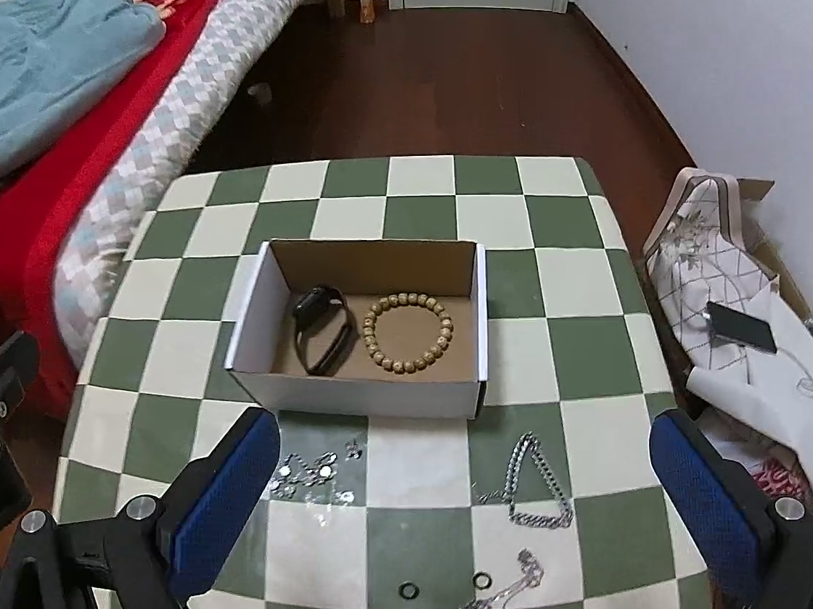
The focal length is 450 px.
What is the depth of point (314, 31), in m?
1.847
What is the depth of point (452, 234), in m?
0.456
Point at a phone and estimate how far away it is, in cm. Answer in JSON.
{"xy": [734, 326], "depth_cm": 67.9}
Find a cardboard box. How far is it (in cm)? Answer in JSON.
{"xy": [367, 270], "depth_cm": 37.7}
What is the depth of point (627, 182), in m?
1.225
